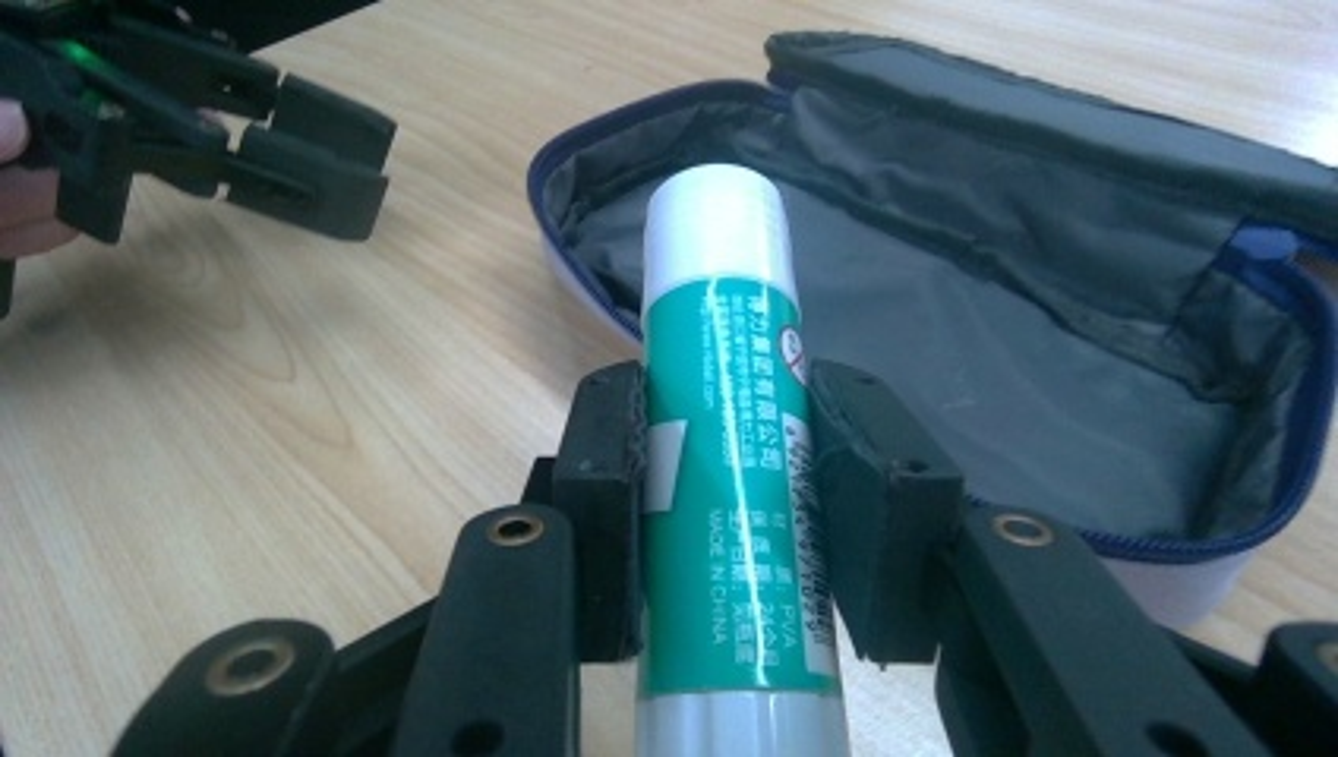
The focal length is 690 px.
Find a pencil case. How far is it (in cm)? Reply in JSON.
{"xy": [1052, 238], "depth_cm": 21.7}
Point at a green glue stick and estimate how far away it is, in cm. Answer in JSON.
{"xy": [740, 676], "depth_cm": 7.2}
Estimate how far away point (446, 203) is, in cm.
28.3
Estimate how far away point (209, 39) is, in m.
0.235
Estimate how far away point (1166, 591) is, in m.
0.141
